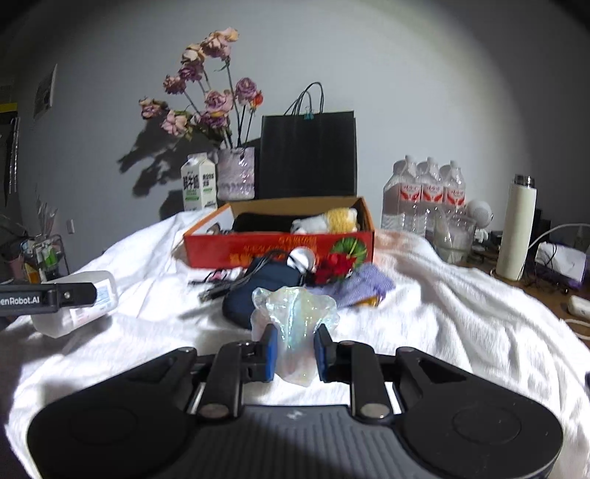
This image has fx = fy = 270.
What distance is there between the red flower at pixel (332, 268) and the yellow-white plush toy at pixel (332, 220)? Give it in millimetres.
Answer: Around 134 millimetres.
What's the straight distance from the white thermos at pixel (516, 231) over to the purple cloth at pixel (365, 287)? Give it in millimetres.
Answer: Around 363 millimetres.
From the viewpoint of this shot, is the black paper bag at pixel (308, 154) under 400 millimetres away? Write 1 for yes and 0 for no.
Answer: 0
